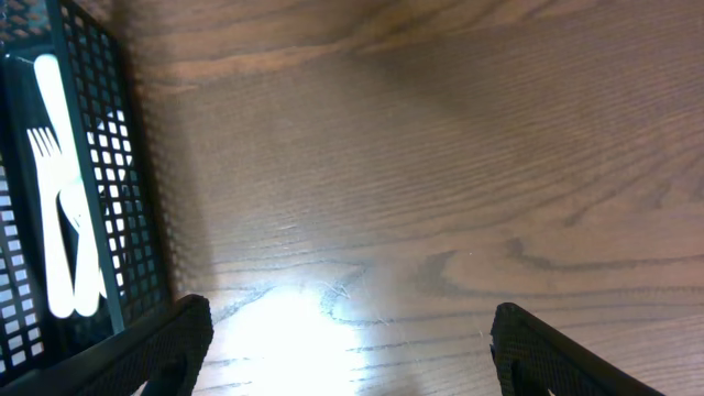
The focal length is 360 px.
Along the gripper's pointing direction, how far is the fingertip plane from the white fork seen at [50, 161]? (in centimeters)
Close to 20.4 centimeters.

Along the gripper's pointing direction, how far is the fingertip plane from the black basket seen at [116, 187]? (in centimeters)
Close to 16.1 centimeters.

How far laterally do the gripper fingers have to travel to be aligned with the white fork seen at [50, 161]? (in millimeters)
Approximately 249 millimeters left.

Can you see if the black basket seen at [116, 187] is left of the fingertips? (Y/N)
Y

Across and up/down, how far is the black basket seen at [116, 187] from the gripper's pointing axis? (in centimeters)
It's 16.8 centimeters left and 2.9 centimeters down.

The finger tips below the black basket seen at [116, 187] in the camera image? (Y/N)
Y.

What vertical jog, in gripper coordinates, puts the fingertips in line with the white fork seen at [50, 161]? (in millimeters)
Move the gripper 24 millimeters down.

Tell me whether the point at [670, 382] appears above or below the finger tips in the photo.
The point at [670, 382] appears below the finger tips in the photo.

